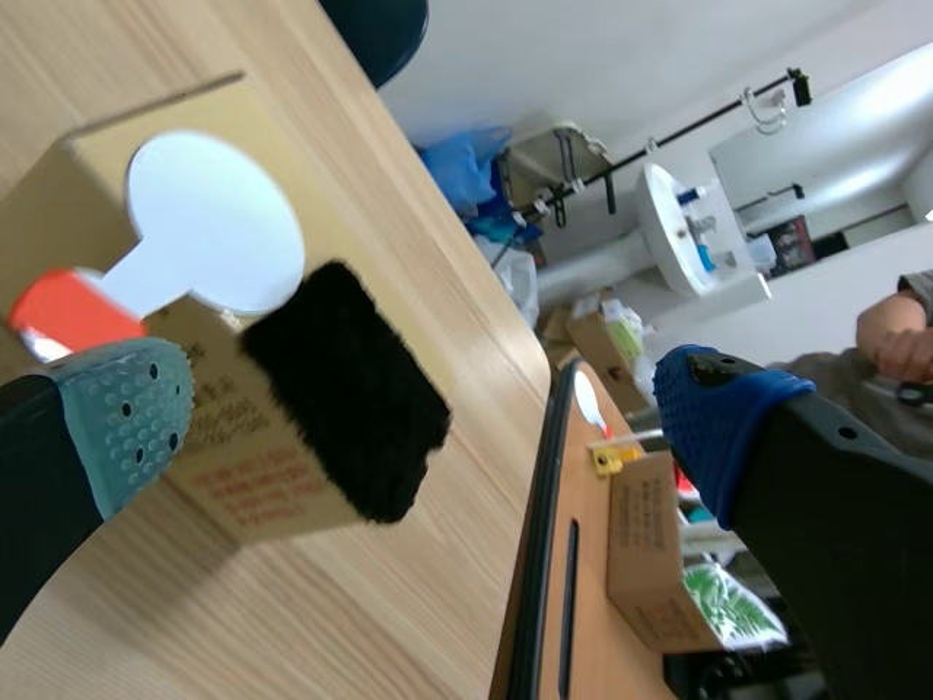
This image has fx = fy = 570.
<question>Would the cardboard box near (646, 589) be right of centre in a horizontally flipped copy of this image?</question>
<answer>no</answer>
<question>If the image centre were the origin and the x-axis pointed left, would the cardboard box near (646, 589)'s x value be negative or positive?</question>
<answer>negative</answer>
